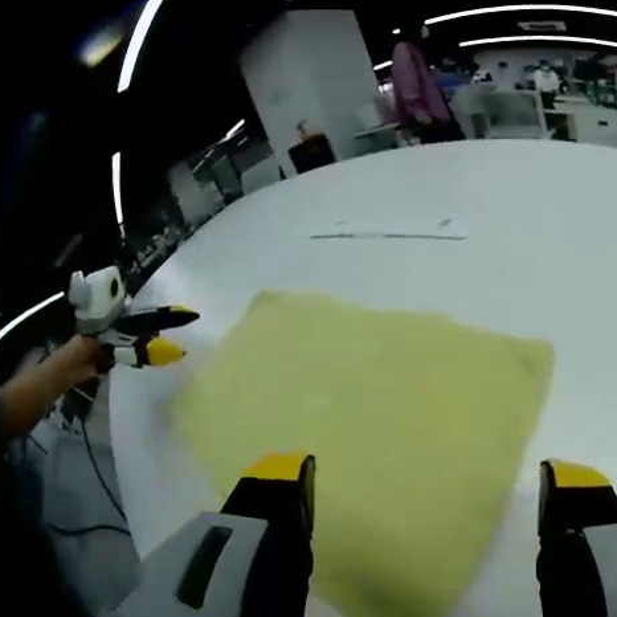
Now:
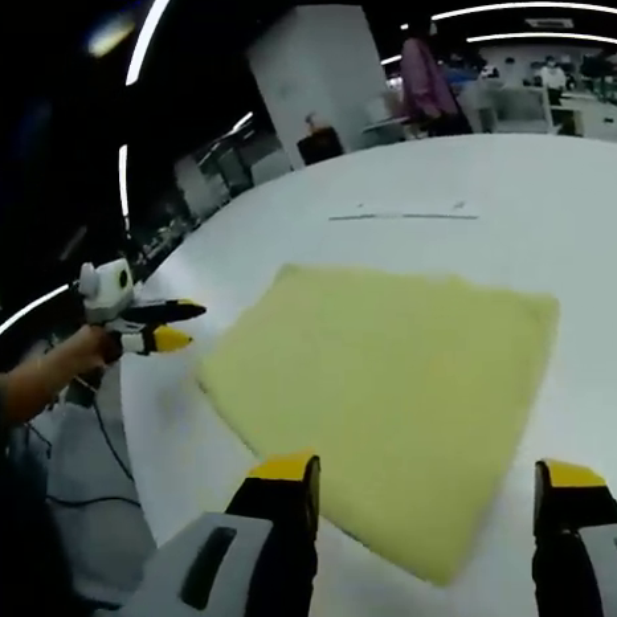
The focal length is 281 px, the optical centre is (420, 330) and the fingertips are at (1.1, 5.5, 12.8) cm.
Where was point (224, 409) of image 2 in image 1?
[211, 432]
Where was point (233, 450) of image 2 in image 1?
[220, 477]
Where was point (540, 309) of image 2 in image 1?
[532, 354]
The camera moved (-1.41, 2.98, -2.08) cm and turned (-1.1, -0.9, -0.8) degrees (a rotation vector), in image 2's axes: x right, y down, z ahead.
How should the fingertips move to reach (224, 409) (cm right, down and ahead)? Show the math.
Match in image 1: (211, 432)
Lens distortion: too large to triangulate
Depth ≈ 23.0 cm
Right of the camera ≈ -20.3 cm
Down from the camera ≈ 8.1 cm
Offset = (right, down, depth) - fingertips = (-20.3, 8.1, 23.0) - (1.1, 5.5, 12.8) = (-21.4, 2.6, 10.2) cm
Between the fingers? no
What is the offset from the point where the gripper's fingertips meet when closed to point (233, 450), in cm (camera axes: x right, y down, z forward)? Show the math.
Match in image 1: (220, 477)
Lens distortion: too large to triangulate
Depth ≈ 19.6 cm
Right of the camera ≈ -16.9 cm
Down from the camera ≈ 10.9 cm
Offset = (right, down, depth) - fingertips = (-16.9, 10.9, 19.6) - (1.1, 5.5, 12.8) = (-18.0, 5.4, 6.8) cm
Between the fingers? no
